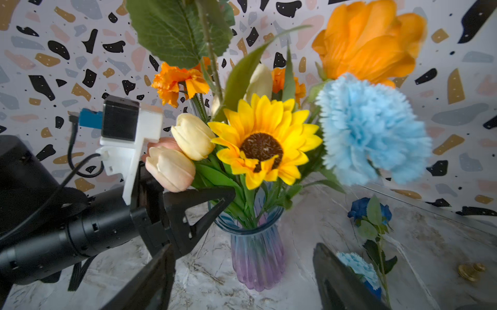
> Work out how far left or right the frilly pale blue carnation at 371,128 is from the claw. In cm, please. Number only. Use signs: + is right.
+6.4
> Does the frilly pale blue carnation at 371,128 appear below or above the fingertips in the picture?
Above
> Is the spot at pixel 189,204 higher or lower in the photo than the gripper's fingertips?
Higher
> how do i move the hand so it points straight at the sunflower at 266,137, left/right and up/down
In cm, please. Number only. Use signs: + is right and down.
[+1.6, -3.7]
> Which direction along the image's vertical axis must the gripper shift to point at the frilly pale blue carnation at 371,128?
up
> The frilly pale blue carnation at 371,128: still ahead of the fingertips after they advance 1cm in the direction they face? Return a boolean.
True
